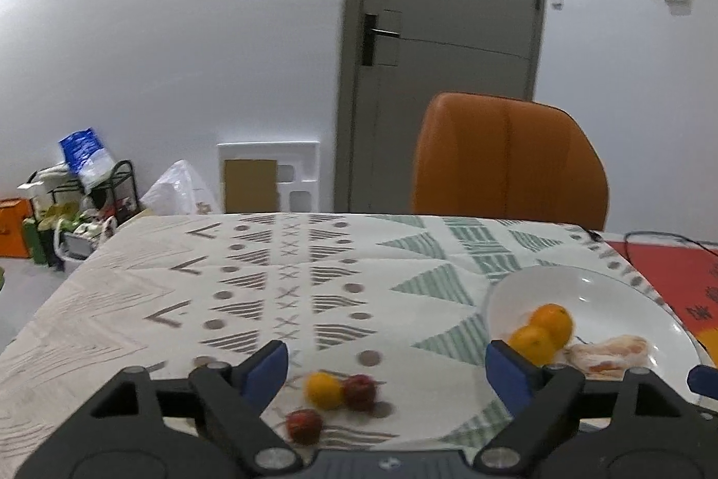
Prompt: What 3D move in camera directions (left/right, up/down, forward/back) takes the white plate at pixel x=605, y=310 to the position of the dull yellow round fruit at pixel x=321, y=389? I need it in cm.
Response: 26 to the left / 3 down / 10 back

Prompt: Is the measured width of the dull yellow round fruit at pixel x=321, y=389 above 1cm? Reply YES or NO.
Response: YES

